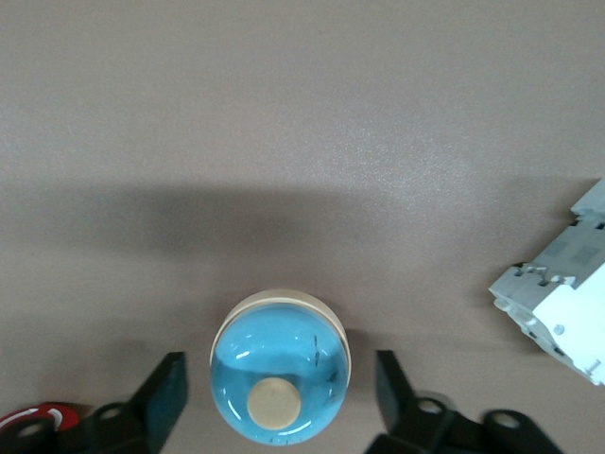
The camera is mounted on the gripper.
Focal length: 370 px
- For this image, determine the depth of the spot at pixel (314,228). Report lengths in centimetres. Use a full sentence.
- Looking through the camera, the spot at pixel (314,228) is about 16.6 cm away.
- Is the spot at pixel (558,386) or is the white breaker at (562,303) the farther one from the camera? Use a full sentence.
- Out of the spot at pixel (558,386) and the white breaker at (562,303), the one further from the camera is the spot at pixel (558,386).
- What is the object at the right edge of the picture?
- A white circuit breaker
- dist the spot at pixel (314,228) to the white breaker at (562,303) (centimetres)? Use a full sentence.
- Measured point to point, the spot at pixel (314,228) and the white breaker at (562,303) are 10.1 cm apart.
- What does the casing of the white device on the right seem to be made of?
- Plastic
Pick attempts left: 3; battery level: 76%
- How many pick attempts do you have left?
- 3 attempts
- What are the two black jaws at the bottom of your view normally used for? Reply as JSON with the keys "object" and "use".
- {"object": "gripper jaws", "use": "grasping and holding objects"}
